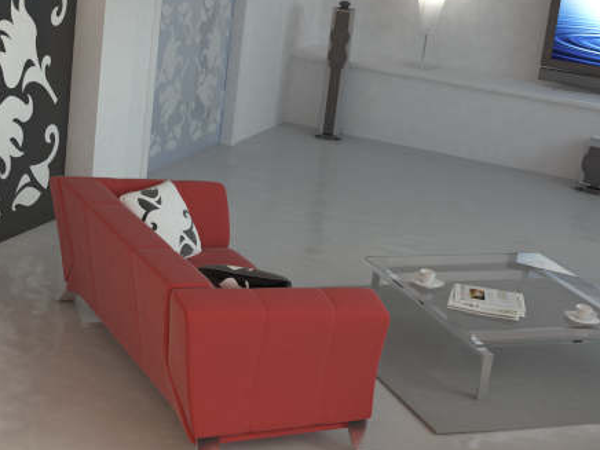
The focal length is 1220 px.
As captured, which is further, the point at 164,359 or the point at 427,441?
the point at 427,441

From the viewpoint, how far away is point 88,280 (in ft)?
18.9

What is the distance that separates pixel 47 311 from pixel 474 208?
3.82 m

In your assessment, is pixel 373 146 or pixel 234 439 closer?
pixel 234 439

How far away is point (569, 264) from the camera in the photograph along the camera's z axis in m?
7.97

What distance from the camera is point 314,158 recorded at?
32.1 feet

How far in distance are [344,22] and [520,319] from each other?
4.67 metres

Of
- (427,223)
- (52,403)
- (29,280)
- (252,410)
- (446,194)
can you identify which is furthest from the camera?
(446,194)

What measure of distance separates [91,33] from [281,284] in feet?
9.56

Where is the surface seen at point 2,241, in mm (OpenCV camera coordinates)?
(-1747, 101, 7059)

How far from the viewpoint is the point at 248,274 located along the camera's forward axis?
5.01 m

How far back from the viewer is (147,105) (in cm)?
836

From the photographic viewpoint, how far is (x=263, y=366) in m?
4.85

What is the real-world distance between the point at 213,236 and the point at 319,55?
185 inches

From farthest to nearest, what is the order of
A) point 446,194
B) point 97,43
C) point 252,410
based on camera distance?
point 446,194, point 97,43, point 252,410

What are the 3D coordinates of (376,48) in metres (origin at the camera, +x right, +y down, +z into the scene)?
(0.69, -1.60, 11.11)

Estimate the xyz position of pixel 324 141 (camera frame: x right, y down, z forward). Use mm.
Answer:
(201, -715, 10419)

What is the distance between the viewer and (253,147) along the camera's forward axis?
9911 millimetres

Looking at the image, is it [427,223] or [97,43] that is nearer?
[97,43]

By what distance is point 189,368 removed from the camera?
15.4 feet

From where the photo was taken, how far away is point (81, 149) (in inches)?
294

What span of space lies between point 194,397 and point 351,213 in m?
3.86

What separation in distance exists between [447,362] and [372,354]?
47.7 inches
